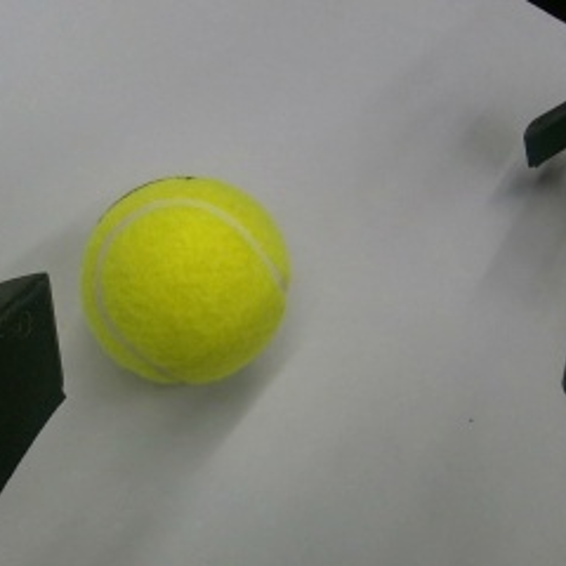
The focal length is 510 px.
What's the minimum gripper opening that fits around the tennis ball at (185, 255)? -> 61 millimetres.
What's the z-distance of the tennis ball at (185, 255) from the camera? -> 137 millimetres.
